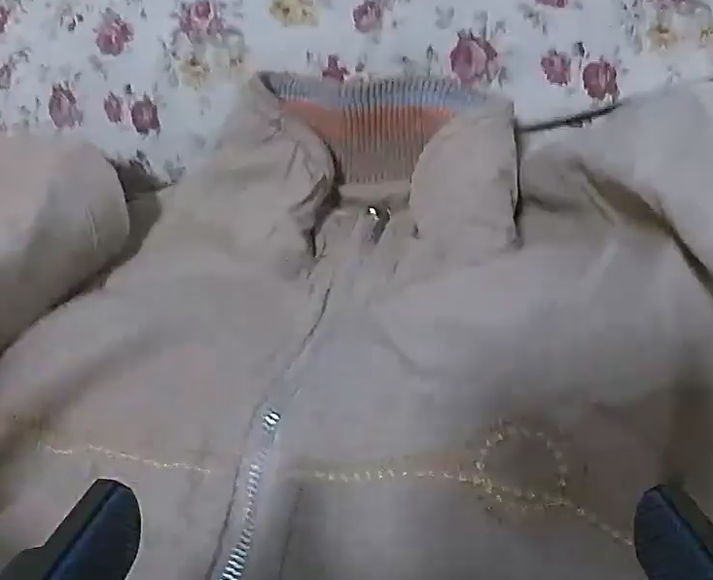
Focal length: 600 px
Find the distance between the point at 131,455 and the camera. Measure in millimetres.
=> 196 mm
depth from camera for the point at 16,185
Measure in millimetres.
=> 285 mm
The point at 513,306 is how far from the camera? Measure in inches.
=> 8.5 in
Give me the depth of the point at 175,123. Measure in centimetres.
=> 33.7 cm
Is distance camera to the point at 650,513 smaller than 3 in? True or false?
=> False
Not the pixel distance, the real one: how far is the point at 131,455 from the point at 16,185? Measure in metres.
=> 0.180 m
